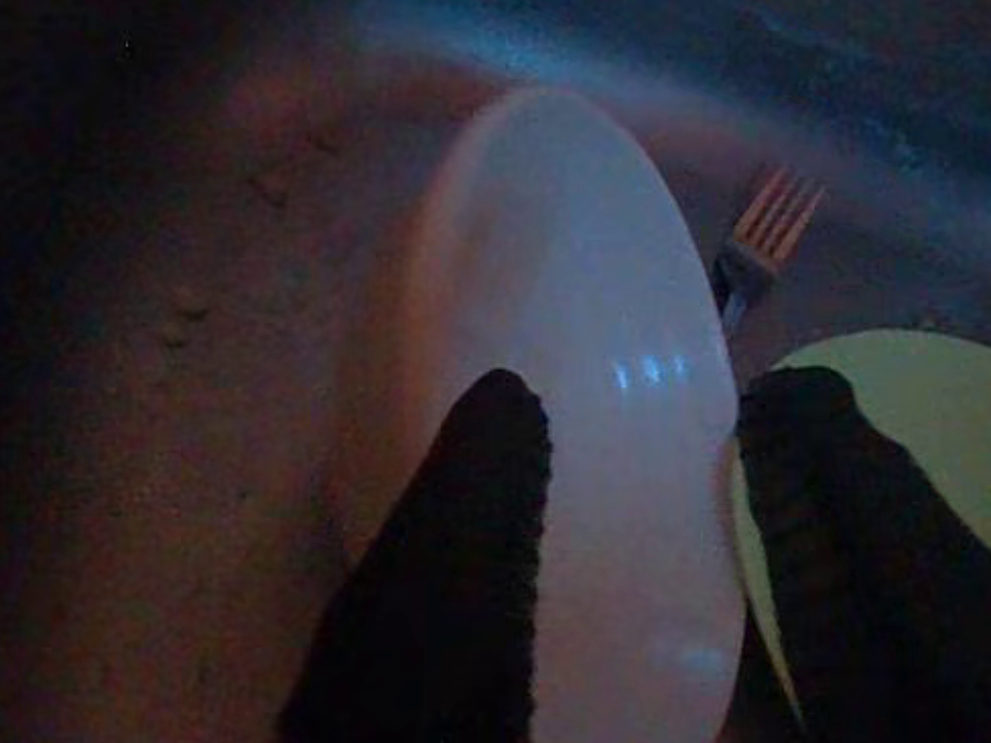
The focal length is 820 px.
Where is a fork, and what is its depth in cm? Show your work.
Location: (770, 224)
Endpoints: (732, 233), (784, 265)
Span in the image = √((784 − 732)² + (265 − 233)²) = 61 px
Physical span ≈ 2.4 cm
Depth = focal length × physical span / span in the image = 820 × 2.4 / 61 = 32.3 cm
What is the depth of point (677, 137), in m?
0.314
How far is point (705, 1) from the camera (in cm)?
28.6
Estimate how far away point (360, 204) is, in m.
0.262
